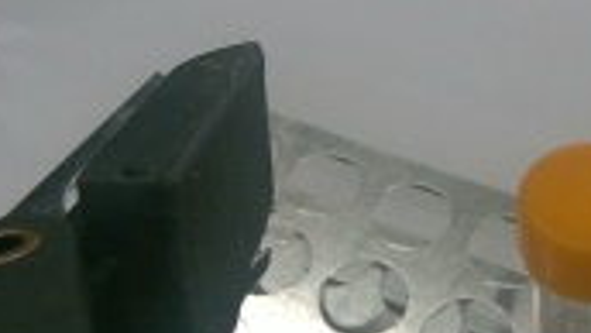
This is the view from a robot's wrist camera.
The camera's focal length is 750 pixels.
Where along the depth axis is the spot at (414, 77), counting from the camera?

The camera is 307 millimeters from the spot at (414, 77).

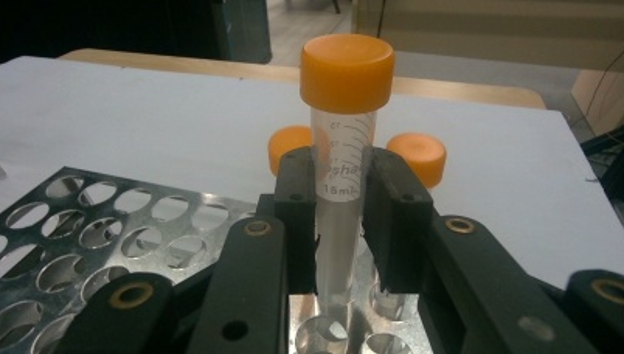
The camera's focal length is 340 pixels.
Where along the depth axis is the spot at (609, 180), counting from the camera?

The camera is 1246 millimeters from the spot at (609, 180).

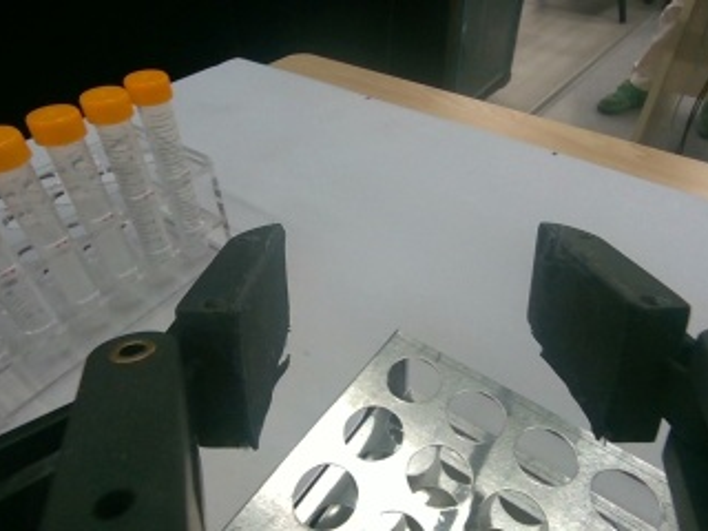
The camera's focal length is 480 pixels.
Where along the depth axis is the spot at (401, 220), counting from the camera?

The camera is 344 millimeters from the spot at (401, 220).

